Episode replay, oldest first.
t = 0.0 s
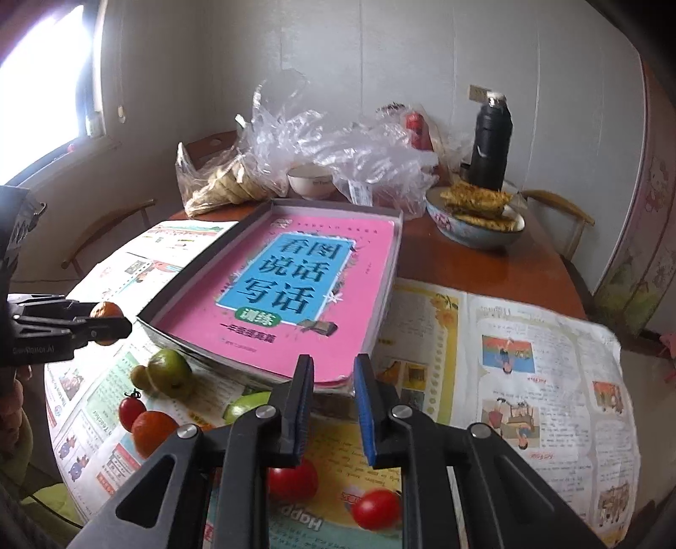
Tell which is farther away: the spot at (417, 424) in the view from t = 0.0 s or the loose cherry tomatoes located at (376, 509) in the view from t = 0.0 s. loose cherry tomatoes located at (376, 509) in the view from t = 0.0 s
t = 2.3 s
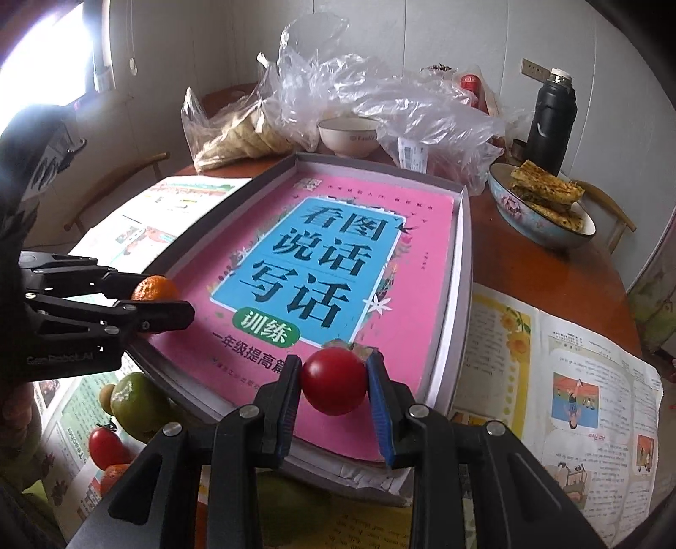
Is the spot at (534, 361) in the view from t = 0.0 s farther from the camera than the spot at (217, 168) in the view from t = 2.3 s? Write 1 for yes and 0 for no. 0
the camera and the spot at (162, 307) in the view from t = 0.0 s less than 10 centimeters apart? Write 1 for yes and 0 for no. 0
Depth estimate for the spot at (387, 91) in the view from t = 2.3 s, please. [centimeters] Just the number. 24.8
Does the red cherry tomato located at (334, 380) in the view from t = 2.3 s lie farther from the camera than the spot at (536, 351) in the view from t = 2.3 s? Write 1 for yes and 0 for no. 0
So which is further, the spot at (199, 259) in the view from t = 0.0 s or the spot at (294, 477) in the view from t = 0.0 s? spot at (199, 259) in the view from t = 0.0 s
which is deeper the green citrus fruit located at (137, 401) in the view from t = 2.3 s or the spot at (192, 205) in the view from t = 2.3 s spot at (192, 205) in the view from t = 2.3 s
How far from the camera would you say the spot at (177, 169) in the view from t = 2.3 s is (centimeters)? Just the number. 90.6
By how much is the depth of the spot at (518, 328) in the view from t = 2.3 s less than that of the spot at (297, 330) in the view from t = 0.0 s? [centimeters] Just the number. 5.7
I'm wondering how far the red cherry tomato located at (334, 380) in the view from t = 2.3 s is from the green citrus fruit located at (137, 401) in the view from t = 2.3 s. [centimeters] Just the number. 11.2
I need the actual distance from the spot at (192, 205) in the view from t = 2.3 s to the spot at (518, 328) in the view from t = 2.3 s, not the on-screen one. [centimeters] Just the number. 41.4
